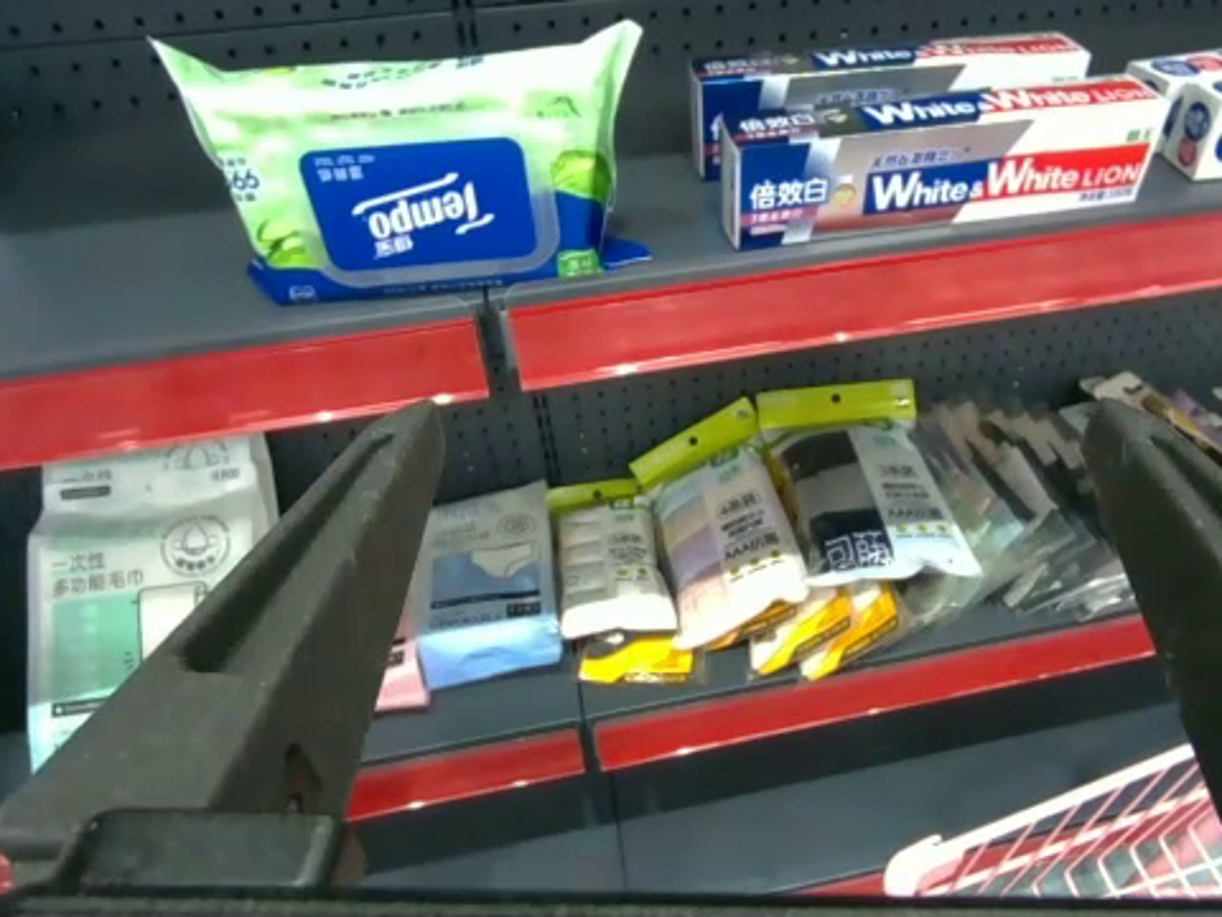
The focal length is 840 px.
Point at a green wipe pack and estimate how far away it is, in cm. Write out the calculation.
Location: (403, 166)
Edges: (223, 172), (614, 155)
Span in the image = √((614 - 223)² + (172 - 155)²) = 391 px
Physical span ≈ 17.0 cm
Distance from the camera = focal length × physical span / span in the image = 840 × 17.0 / 391 = 36.5 cm
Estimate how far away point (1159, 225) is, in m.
0.449
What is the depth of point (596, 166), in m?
0.385
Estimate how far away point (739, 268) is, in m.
0.421
